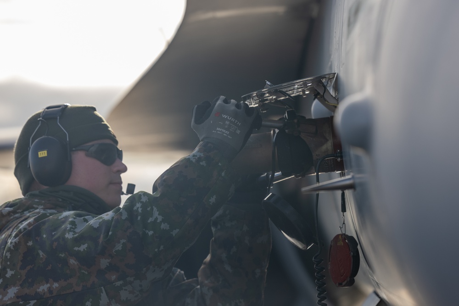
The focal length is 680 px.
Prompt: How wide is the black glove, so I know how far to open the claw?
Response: approximately 0.4 ft

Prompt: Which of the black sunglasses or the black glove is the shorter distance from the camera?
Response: the black glove

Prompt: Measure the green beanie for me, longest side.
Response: approximately 0.8 ft

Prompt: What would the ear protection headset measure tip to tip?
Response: approximately 0.7 ft

